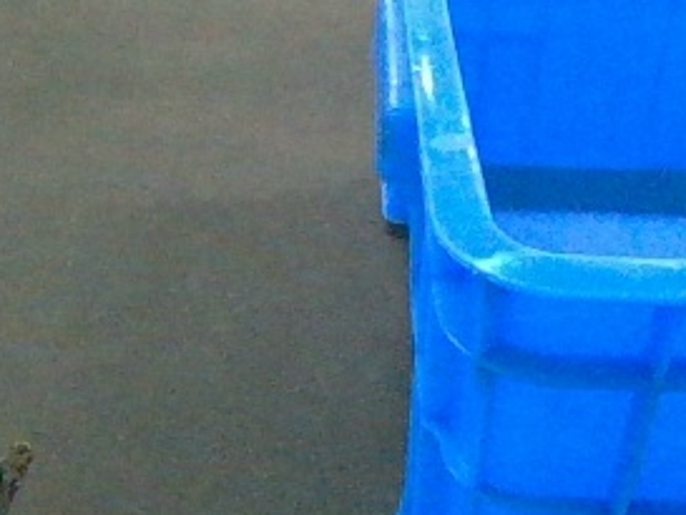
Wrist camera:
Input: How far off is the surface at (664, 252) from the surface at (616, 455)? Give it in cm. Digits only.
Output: 27.8
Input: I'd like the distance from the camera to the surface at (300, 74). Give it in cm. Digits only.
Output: 68.6
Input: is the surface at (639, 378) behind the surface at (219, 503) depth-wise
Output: No.
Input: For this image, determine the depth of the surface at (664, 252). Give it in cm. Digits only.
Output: 50.4
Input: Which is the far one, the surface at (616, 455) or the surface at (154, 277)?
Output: surface at (154, 277)
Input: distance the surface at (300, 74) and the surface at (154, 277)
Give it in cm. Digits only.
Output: 24.9
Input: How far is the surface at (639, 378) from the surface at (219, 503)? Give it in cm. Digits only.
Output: 19.2
